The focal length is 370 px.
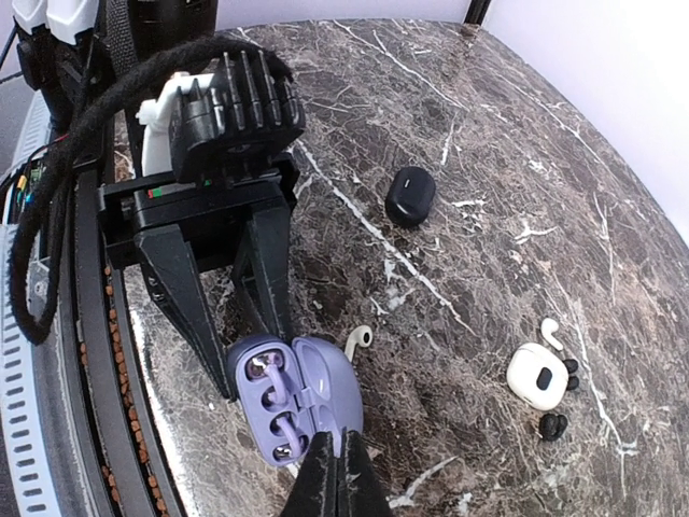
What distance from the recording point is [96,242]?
26.6cm

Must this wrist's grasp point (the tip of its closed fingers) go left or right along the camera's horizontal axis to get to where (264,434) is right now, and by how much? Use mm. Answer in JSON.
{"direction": "left", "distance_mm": 30}

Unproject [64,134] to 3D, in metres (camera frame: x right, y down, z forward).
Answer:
(-0.299, -0.139, 0.317)

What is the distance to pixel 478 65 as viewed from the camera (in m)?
0.523

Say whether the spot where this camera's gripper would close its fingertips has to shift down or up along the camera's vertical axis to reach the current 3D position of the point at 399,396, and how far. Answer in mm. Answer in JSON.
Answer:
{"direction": "down", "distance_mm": 43}

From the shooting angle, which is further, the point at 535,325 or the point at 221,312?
the point at 535,325

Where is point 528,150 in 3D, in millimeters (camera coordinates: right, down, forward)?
(248, -140, 415)

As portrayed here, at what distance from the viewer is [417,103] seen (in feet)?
1.393

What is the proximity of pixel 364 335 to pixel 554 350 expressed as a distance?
0.568ft

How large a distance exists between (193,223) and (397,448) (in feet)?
0.618

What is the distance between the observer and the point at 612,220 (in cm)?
37.8

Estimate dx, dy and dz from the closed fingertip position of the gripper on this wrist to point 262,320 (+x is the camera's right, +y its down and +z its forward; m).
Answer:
(-0.037, -0.021, 0.088)

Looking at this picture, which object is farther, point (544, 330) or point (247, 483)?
point (544, 330)

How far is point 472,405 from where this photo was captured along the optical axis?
24.3 cm

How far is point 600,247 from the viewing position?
34.8cm

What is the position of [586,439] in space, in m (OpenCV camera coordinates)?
(0.211, 0.151, 0.234)

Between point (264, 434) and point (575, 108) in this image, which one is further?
point (575, 108)

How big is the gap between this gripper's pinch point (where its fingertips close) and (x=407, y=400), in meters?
0.161

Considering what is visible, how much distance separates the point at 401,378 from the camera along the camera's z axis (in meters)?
0.248

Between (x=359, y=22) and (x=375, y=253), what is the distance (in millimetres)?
472

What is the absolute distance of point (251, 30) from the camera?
48.2 cm

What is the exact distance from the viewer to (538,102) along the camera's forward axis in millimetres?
495

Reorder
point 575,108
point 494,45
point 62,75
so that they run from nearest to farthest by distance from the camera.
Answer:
1. point 62,75
2. point 575,108
3. point 494,45

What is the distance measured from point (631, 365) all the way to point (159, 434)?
0.415 m

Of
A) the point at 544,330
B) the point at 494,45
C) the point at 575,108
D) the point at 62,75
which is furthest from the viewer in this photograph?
the point at 494,45

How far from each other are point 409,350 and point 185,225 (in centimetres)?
18.1

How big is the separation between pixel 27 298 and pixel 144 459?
16.2 centimetres
